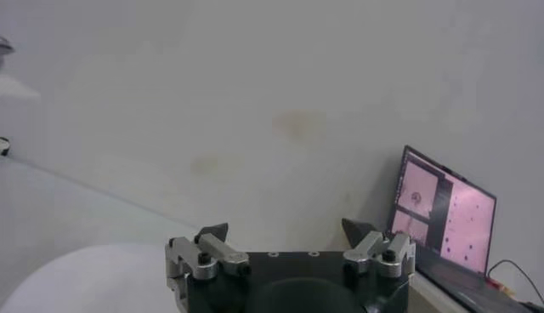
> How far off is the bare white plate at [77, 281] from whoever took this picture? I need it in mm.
The camera sees the bare white plate at [77, 281] at a depth of 322 mm.
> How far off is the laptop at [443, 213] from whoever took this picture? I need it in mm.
The camera sees the laptop at [443, 213] at a depth of 727 mm.
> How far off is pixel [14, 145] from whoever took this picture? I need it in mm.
The camera sees pixel [14, 145] at a depth of 556 mm.
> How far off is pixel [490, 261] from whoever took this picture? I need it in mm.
The camera sees pixel [490, 261] at a depth of 844 mm.
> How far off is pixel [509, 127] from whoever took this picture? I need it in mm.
The camera sees pixel [509, 127] at a depth of 812 mm.
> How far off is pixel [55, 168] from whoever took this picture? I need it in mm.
The camera sees pixel [55, 168] at a depth of 575 mm.
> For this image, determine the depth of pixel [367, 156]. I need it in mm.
The estimated depth of pixel [367, 156] from the camera is 732 mm.
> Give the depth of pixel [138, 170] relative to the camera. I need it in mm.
The distance from the camera to pixel [138, 170] comes out to 615 mm.
